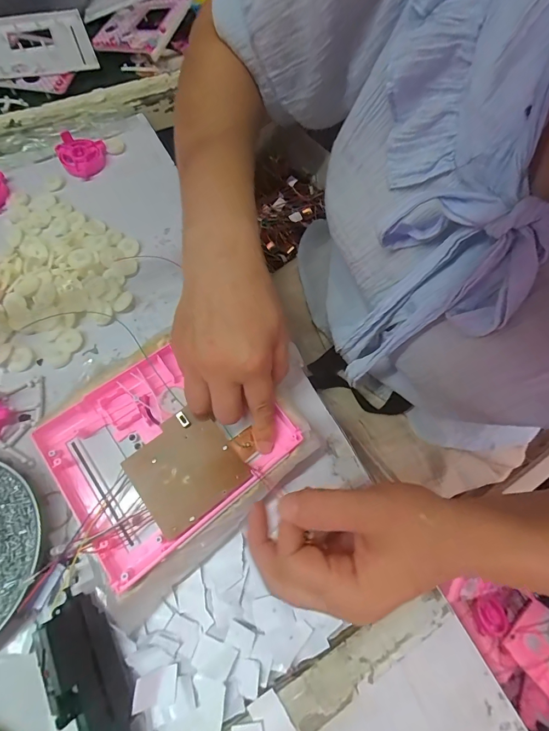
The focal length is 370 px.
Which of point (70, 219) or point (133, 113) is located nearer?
point (70, 219)

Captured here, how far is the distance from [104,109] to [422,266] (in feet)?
1.523

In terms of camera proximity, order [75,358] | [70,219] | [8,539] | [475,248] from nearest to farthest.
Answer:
[475,248]
[8,539]
[75,358]
[70,219]

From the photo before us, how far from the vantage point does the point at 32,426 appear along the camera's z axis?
0.325 metres

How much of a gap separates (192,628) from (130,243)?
355mm

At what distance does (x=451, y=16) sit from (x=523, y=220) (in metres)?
0.108

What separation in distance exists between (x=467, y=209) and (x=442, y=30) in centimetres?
9.0

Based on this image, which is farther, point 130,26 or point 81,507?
point 130,26

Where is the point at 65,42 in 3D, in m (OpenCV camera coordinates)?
(-0.292, -0.453, 0.480)

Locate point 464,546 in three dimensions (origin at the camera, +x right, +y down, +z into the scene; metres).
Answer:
(0.105, 0.099, 0.216)

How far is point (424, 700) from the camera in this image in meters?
0.279

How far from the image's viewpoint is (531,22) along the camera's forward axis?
15.1 cm

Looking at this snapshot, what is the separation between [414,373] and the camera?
304mm

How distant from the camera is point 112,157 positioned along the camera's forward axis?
1.442 ft

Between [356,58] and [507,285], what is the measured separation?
0.183m

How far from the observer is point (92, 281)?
367mm

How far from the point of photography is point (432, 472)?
404mm

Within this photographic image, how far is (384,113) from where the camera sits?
22.9 cm

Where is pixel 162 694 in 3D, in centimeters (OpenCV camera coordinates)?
(-7.7, 22.3, 27.3)

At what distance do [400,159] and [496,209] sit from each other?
77 mm

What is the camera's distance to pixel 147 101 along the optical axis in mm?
464

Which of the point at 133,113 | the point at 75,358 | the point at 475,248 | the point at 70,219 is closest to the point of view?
the point at 475,248

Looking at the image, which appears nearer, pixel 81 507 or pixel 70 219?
pixel 81 507
